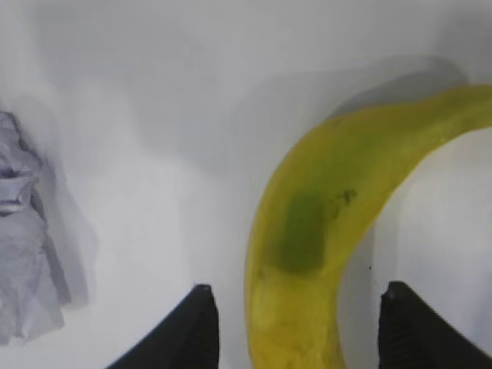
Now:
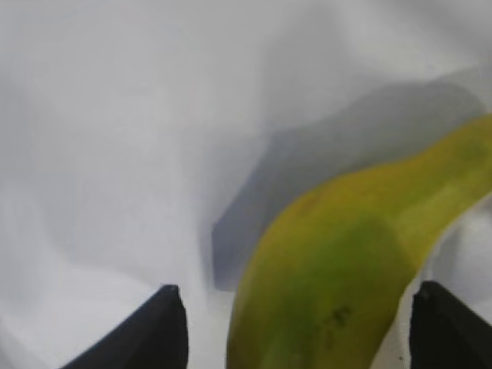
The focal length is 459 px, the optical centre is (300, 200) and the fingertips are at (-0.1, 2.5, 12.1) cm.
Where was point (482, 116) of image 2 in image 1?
[465, 86]
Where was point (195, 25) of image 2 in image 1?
out of view
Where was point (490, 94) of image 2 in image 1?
[473, 71]
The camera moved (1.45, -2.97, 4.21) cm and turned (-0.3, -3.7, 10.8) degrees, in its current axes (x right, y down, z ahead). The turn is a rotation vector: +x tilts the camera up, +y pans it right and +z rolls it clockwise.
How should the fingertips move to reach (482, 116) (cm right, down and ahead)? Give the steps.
Match in image 1: (465, 86)
Lens distortion: small
Corrected for the turn = (465, 86) rotated by (0.3, 3.7, -10.8) degrees = (474, 48)
Disparity in y = 48 − 116 = -68 px
Pixels from centre = 48 − 200 = -152 px
Depth = (focal length × move down − pixels from centre × move ahead) / disparity = (459 × (-2.97) − (-152) × 4.21) / (-68) = (-1363.23 − (-639.92)) / (-68) = -723.31 / (-68) = 10.6 cm
Right of the camera = (x − centre x) × depth / focal length = (482 − 300) × 10.6 / 459 = 4.2 cm
Down from the camera = (y − centre y) × depth / focal length = (116 − 200) × 10.6 / 459 = -1.9 cm
Offset = (right, down, depth) − fingertips = (4.2, -1.9, 10.6) − (-0.1, 2.5, 12.1) = (4.3, -4.4, -1.5) cm
Would the fingertips close on that exact spot? no
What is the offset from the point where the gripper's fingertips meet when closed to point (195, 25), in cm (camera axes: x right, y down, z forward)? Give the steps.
Match in image 1: out of view, so can't triangulate
Estimated depth ≈ 11.1 cm
Right of the camera = (x − centre x) × depth / focal length = (195 − 300) × 11.1 / 459 = -2.5 cm
Down from the camera = (y − centre y) × depth / focal length = (25 − 200) × 11.1 / 459 = -4.2 cm
Offset = (right, down, depth) − fingertips = (-2.5, -4.2, 11.1) − (-0.1, 2.5, 12.1) = (-2.4, -6.7, -1.0) cm
Would the fingertips close on that exact spot? no
